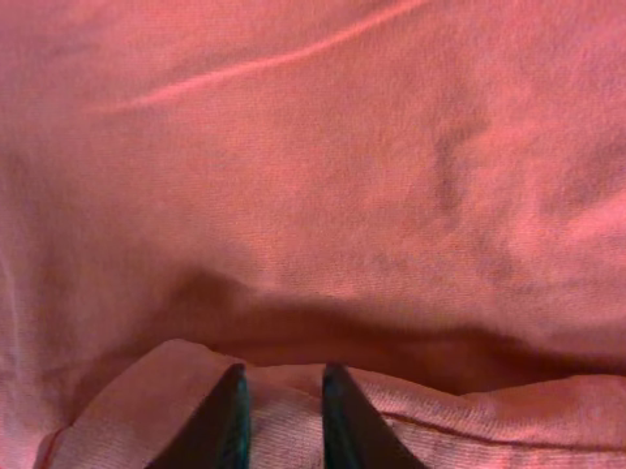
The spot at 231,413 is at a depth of 2.8in.
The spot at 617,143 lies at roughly 4.8in from the camera.
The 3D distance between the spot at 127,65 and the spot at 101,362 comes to 3.3in.
